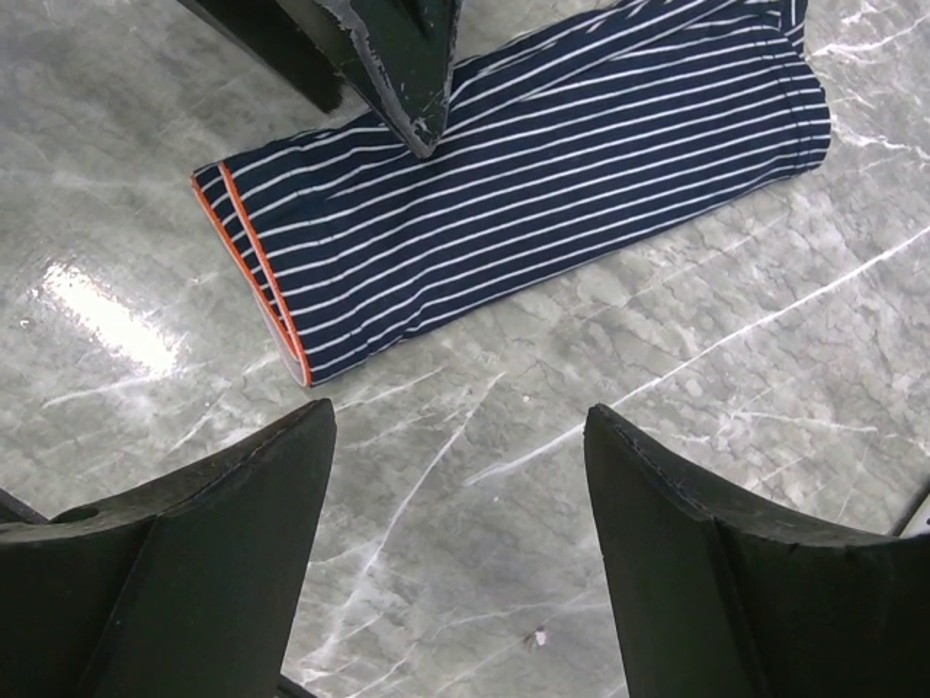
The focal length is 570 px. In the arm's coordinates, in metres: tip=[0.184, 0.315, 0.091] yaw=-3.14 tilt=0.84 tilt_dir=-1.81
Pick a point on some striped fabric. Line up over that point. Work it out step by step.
Striped fabric: at (625, 119)
Going straight down, the gripper lands at: (411, 378)
Error right in the picture ≈ 0.084 m
Error up in the picture ≈ 0.103 m
Picture right, in the arm's axes = (cos(yaw), sin(yaw)) = (cos(-3.14), sin(-3.14)) = (-1.000, -0.002)
Picture up, in the arm's axes = (-sin(yaw), cos(yaw)) = (0.002, -1.000)
Move = error right · picture right + error up · picture up = 0.084 · (-1.000, -0.002) + 0.103 · (0.002, -1.000) = (-0.084, -0.103) m
New position = tip + move = (0.184, 0.315) + (-0.084, -0.103) = (0.100, 0.212) m
Distance to move = √((-0.084)² + (-0.103)²) = 0.133 m
Already lined up (within 0.02 m)? 0.133 ≥ 0.02, so no
